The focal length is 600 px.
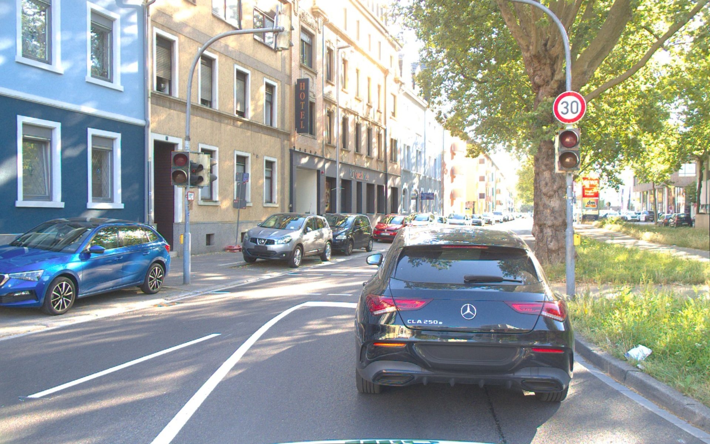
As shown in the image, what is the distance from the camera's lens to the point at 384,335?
175 inches

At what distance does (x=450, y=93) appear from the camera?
104 feet

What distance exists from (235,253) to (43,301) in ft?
41.0

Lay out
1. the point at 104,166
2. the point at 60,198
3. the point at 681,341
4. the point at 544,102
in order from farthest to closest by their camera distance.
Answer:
the point at 104,166, the point at 60,198, the point at 544,102, the point at 681,341

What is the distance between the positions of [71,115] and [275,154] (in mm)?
12078

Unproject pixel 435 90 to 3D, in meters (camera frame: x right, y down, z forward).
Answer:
(3.95, -6.44, 31.50)

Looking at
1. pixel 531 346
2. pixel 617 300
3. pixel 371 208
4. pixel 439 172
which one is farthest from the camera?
pixel 439 172

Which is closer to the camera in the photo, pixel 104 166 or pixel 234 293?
pixel 234 293

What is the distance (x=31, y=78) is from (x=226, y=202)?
947 cm

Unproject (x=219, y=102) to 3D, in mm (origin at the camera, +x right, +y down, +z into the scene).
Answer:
(-5403, -4226, 22836)

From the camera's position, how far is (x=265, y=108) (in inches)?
1043

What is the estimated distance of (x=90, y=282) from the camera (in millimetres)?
10770

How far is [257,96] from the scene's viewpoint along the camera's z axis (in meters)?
25.7

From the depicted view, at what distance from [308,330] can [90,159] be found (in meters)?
11.2

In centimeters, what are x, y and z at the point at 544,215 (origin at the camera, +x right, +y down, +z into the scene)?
(505, -8, 1640)

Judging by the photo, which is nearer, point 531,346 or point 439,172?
point 531,346

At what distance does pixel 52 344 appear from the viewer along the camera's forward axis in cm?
785

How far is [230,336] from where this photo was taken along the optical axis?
7.80 metres

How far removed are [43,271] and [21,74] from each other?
6911 millimetres

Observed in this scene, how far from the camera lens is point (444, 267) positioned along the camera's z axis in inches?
181

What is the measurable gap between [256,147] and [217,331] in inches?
709

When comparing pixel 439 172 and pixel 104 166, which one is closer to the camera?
pixel 104 166

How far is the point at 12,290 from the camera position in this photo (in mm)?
9476
